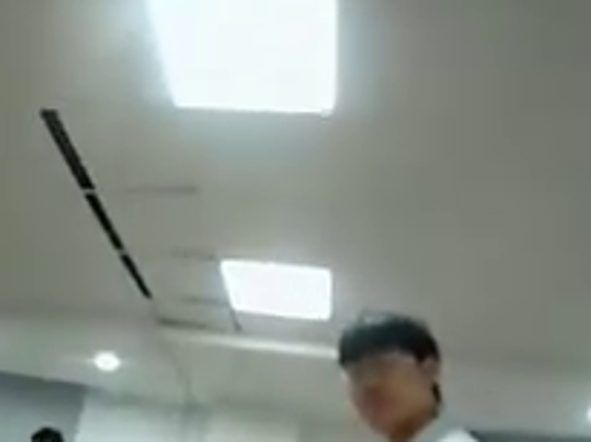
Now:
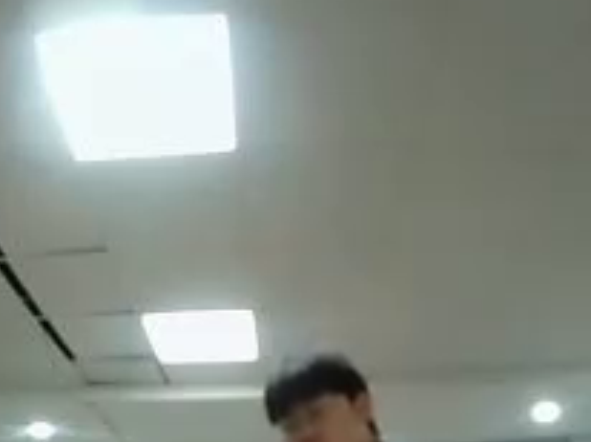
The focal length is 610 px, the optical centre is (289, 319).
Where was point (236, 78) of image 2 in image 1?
[339, 45]
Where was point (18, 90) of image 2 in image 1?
[124, 33]
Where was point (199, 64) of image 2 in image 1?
[304, 26]
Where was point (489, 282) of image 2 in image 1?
[564, 275]
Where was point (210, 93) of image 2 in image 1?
[312, 55]
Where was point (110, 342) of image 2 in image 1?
[186, 284]
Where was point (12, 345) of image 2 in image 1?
[90, 276]
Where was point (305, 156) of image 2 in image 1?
[399, 127]
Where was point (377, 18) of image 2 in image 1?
[481, 3]
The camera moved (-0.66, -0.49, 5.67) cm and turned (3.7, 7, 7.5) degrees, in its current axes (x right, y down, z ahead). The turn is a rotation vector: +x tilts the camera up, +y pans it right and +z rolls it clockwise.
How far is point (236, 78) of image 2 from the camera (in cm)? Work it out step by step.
In image 1: (339, 45)
Lens distortion: too large to triangulate
Depth ≈ 182.2 cm
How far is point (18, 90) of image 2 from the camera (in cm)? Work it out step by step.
In image 1: (124, 33)
Lens distortion: too large to triangulate
Depth ≈ 175.6 cm
